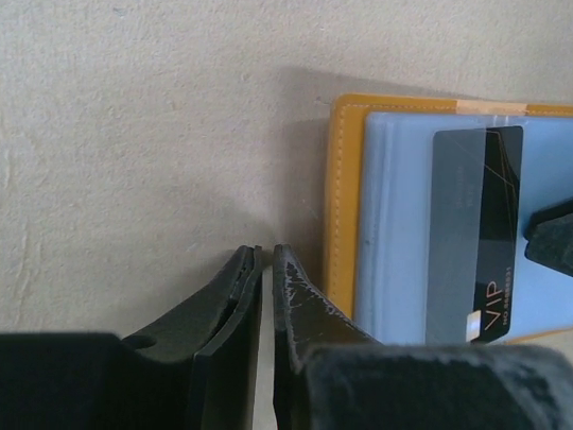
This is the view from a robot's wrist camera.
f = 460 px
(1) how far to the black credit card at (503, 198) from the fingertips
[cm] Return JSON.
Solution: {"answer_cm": 9.1}
